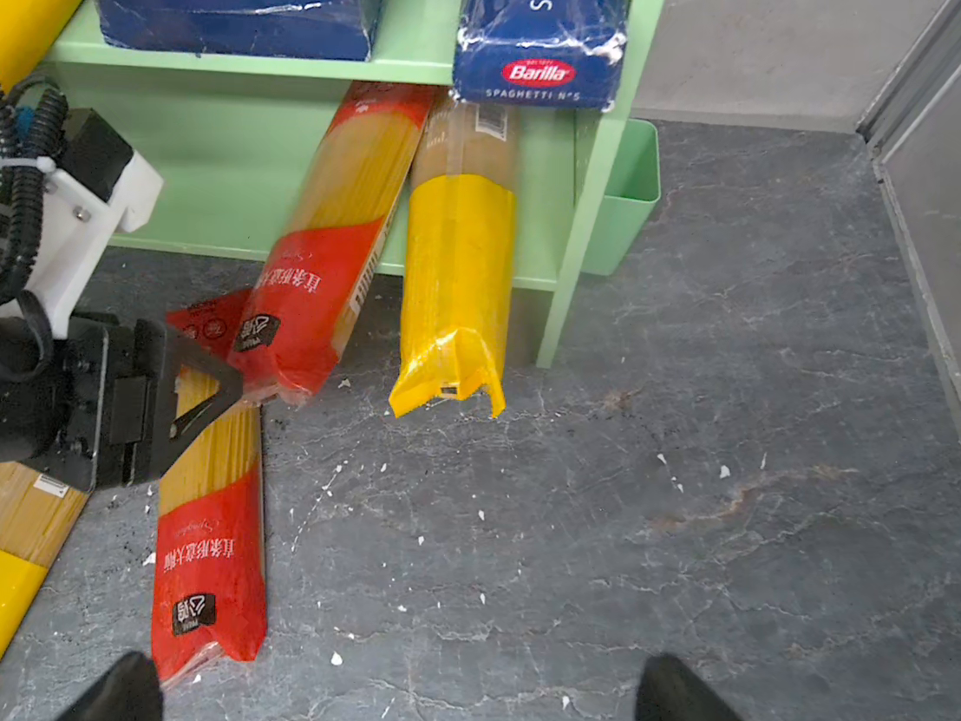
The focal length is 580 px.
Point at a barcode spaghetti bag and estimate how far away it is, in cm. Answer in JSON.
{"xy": [324, 256], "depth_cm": 37.2}
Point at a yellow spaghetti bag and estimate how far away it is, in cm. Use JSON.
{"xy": [463, 206], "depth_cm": 38.5}
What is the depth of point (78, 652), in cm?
41.9
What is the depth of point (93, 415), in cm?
24.0
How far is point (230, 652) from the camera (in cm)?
39.1
